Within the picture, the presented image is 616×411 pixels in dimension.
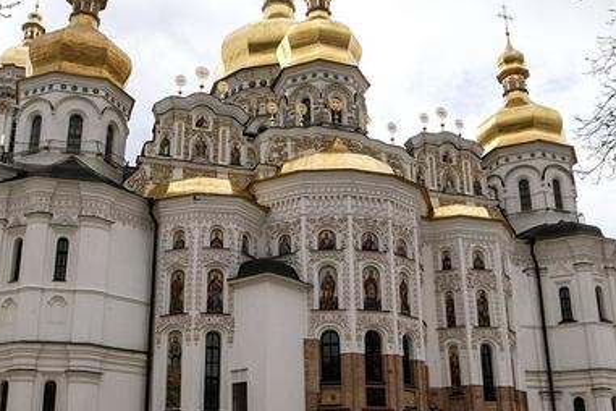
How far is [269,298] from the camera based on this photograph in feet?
96.4

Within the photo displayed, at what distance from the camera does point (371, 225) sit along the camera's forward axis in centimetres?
3201

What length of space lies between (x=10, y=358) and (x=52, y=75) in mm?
14974

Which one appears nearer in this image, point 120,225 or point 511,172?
point 120,225

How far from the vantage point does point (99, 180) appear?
31.1m

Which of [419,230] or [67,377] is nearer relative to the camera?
[67,377]

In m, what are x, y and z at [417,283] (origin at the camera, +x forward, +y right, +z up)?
(32.47, 4.61, -3.31)

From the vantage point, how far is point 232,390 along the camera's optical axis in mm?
29332

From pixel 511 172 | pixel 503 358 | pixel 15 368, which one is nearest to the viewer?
pixel 15 368

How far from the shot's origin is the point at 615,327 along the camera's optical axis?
38972 millimetres

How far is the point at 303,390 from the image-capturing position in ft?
95.7

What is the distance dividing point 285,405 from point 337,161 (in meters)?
10.5

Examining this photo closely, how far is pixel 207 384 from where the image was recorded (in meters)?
29.8

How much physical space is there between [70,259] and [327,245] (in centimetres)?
1028

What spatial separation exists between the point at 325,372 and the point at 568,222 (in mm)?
19829

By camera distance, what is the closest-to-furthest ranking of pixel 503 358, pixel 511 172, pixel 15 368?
pixel 15 368 < pixel 503 358 < pixel 511 172

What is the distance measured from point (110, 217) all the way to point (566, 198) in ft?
90.5

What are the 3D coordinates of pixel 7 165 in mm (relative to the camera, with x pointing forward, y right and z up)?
(34234, -13534, 1773)

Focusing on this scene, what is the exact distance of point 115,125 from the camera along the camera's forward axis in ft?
125

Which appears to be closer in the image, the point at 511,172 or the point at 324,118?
the point at 324,118

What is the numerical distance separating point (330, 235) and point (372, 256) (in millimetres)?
1916

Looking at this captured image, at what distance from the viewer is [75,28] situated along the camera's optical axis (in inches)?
1534

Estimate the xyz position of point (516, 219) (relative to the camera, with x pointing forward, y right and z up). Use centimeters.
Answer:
(4571, 1226, -83)
